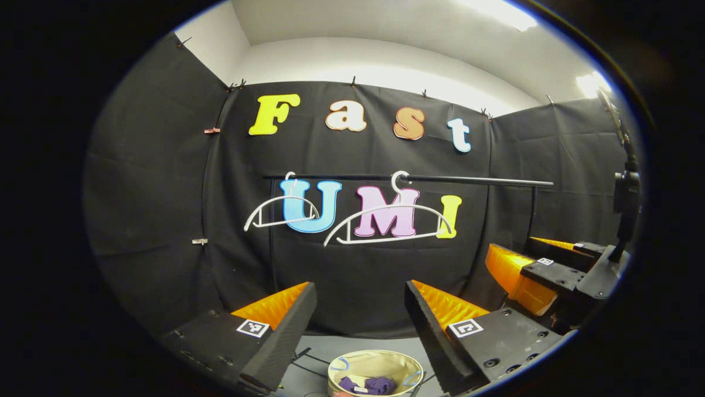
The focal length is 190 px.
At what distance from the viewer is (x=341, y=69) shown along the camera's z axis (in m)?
1.197

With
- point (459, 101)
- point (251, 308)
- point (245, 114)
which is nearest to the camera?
point (251, 308)

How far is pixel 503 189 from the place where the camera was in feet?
3.033

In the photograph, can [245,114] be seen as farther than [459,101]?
No

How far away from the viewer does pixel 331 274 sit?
98.0cm

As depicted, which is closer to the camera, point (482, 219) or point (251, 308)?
point (251, 308)

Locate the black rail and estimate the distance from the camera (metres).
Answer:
(466,180), 0.384 metres

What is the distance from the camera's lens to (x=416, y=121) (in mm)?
1030

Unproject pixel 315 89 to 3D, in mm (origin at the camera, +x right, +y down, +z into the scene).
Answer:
(-242, -776, 979)

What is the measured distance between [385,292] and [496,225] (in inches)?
34.56

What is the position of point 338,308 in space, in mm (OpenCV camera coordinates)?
(-96, 775, 975)

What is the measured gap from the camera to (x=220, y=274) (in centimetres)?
92.1

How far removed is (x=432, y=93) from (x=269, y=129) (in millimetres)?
1208

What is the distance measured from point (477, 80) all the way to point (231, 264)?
109.13 inches

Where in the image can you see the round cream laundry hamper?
(344, 363)

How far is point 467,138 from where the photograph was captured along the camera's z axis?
1.025m

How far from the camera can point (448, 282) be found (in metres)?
1.041

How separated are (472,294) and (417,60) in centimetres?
238.2

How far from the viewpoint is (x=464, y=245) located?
103.9 cm
